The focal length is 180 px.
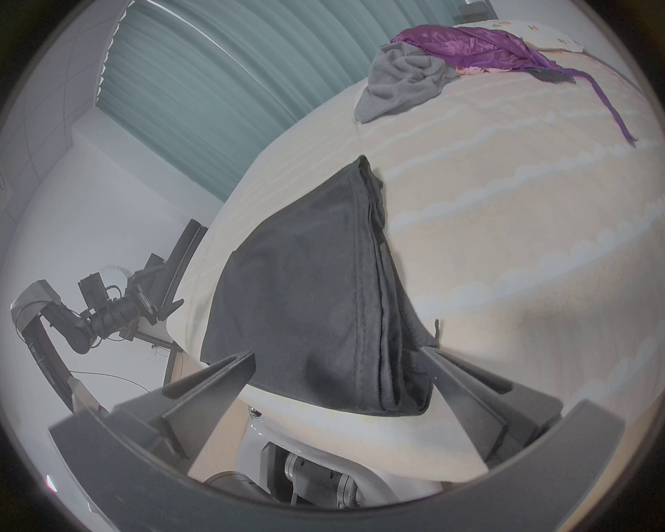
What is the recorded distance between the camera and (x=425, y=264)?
118 mm

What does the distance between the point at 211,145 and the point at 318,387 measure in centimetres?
235.8

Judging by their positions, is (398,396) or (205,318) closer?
(398,396)

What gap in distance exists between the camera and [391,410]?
76mm

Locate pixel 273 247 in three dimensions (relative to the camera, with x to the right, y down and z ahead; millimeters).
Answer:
(-75, -24, 221)

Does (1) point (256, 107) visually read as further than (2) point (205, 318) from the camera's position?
Yes

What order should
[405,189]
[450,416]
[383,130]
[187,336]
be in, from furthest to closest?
1. [187,336]
2. [383,130]
3. [405,189]
4. [450,416]

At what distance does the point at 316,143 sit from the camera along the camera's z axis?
417 mm

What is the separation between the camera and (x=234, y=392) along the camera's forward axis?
0.223 feet

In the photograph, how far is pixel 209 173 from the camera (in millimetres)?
1822

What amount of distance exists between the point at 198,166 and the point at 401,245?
2617mm

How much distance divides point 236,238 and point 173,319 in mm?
503

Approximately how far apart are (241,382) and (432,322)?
0.112 m

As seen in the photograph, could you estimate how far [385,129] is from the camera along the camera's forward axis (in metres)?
0.241

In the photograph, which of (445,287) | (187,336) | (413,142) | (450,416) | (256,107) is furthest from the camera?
(256,107)

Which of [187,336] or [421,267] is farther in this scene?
[187,336]

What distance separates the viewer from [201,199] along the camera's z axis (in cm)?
200.7

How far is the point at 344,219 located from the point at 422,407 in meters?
0.157

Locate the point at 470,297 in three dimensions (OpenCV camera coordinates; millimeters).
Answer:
(83, 18, 90)

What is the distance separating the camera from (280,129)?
1.364 meters

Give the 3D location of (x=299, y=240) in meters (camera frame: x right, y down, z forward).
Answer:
(-0.036, -0.029, 0.194)

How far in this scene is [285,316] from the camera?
0.154m

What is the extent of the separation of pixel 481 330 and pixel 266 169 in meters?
0.793
